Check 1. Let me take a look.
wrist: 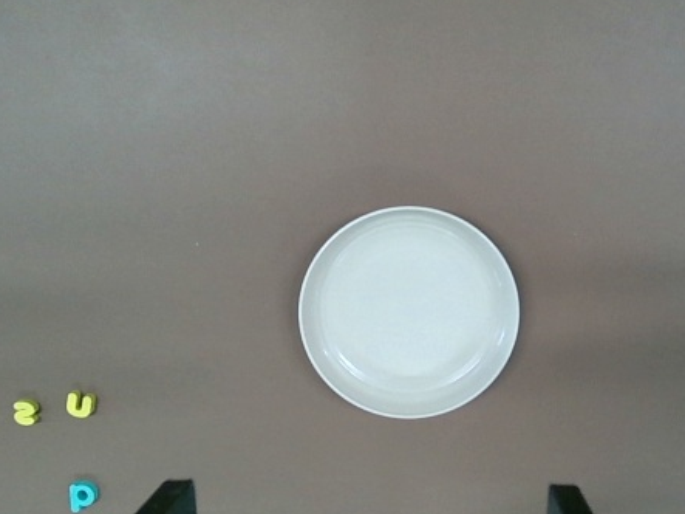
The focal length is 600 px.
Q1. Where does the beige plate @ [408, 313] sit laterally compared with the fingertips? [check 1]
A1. Right: 7 mm.

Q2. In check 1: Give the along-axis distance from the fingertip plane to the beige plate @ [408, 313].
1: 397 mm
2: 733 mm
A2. 1

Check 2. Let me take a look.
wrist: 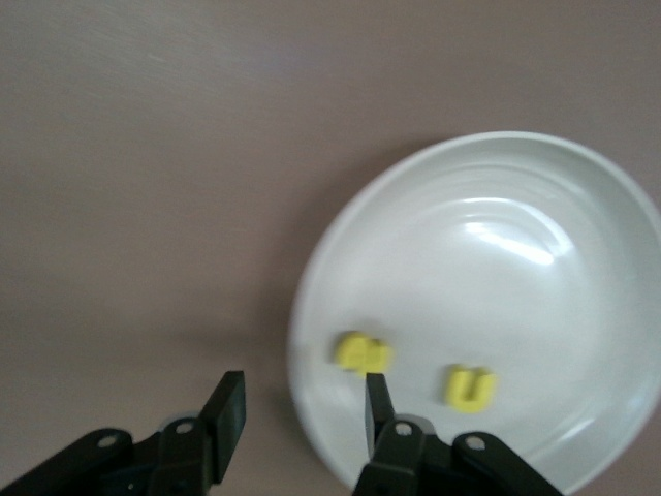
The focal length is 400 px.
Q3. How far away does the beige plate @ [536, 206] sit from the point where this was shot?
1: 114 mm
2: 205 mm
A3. 2

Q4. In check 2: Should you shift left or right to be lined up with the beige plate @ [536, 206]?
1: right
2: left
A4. 1

